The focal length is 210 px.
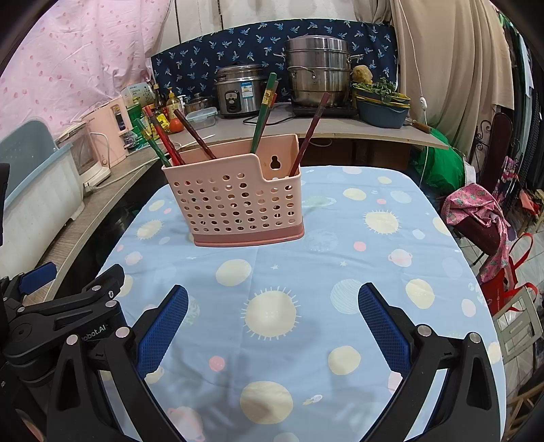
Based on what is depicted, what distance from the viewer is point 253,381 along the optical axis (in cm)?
17.8

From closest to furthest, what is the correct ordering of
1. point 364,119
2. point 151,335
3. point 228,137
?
point 151,335
point 228,137
point 364,119

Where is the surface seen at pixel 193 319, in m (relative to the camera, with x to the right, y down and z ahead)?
(-0.102, 0.116, 0.239)

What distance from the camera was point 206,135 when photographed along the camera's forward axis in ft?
2.359

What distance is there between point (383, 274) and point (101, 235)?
0.772 m

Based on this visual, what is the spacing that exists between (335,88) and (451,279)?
2.607 feet

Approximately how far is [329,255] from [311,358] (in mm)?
148

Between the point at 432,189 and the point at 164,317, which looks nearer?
the point at 164,317

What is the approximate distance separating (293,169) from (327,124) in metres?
0.544

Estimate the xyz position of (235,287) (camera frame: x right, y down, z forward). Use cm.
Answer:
(-5.0, 7.9, 27.0)

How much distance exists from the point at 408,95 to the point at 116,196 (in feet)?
4.376

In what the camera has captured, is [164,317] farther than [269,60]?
No

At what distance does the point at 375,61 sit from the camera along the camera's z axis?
0.749 m

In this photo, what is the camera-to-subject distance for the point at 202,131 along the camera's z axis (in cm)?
77.1

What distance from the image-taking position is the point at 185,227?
380 millimetres

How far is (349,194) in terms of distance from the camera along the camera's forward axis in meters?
0.396

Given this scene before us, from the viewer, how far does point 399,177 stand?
440mm

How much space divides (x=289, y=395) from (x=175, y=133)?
103.2cm

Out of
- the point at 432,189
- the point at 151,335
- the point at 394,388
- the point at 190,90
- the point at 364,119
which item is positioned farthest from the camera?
the point at 190,90

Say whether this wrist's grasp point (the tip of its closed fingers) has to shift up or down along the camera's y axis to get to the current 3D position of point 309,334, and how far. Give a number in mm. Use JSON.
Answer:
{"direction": "down", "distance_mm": 82}

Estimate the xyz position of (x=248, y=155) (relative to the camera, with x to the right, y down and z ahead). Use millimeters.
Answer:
(-28, -84, 231)

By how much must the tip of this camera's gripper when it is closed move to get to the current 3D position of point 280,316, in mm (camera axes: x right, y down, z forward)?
(7, 66, 104)

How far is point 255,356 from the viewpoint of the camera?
19.9 centimetres

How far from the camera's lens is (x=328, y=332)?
210 millimetres

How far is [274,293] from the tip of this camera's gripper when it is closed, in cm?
13.6

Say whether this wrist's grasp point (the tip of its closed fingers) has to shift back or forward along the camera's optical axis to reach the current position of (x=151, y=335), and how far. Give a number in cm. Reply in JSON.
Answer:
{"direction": "back", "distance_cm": 6.6}

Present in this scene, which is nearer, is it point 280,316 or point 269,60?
point 280,316
